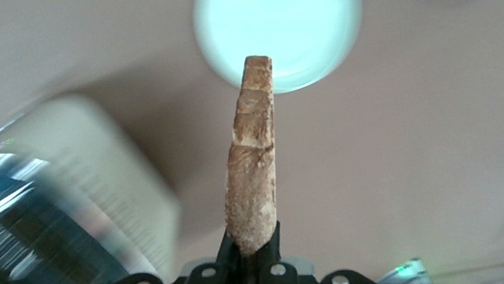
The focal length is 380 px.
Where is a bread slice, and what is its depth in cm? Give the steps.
Position in the image: (251, 169)
Opposite edges: (229, 156), (274, 156)
Size in the image = 274 − 229 = 45 px
Real size ≈ 1.7 cm
Depth = focal length × real size ÷ size in the image = 380 × 1.7 ÷ 45 = 14.4 cm
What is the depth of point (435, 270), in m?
0.69
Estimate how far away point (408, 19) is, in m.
0.54
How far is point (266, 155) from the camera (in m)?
0.14
